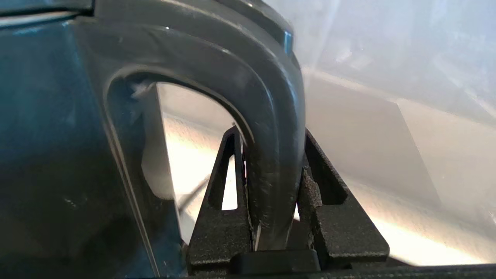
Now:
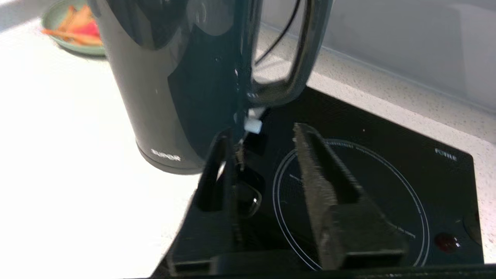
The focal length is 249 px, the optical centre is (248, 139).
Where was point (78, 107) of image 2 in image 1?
out of view
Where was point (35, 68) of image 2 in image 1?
out of view
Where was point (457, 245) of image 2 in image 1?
out of view
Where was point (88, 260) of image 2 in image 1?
out of view
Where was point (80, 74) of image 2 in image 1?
out of view
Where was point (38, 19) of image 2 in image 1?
out of view
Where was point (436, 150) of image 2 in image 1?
out of view
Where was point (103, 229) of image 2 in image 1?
out of view
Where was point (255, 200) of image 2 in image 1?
out of view
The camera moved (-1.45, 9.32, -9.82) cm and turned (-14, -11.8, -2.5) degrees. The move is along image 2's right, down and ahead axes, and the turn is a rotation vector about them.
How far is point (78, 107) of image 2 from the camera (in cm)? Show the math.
Match in image 1: out of view, so can't triangulate
Depth by eye ≈ 31.0 cm
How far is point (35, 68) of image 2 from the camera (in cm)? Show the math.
Match in image 1: out of view, so can't triangulate
Depth by eye ≈ 33.7 cm
